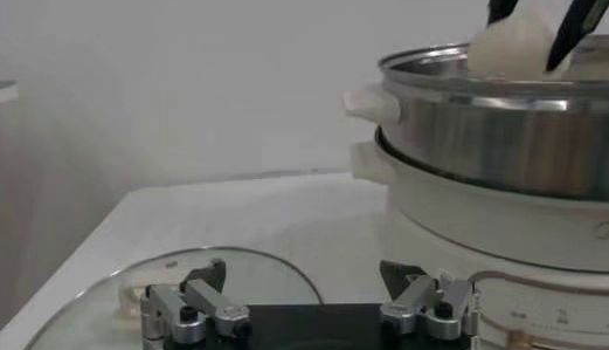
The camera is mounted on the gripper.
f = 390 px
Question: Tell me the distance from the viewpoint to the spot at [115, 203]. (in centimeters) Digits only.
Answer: 70.8

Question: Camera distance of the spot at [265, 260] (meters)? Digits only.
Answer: 0.451

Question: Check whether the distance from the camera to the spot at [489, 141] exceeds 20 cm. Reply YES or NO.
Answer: YES.

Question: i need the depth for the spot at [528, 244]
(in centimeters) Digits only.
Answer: 27.4

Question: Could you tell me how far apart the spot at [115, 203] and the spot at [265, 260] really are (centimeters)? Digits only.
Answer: 40.9

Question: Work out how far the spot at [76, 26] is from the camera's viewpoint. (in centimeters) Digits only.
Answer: 59.2

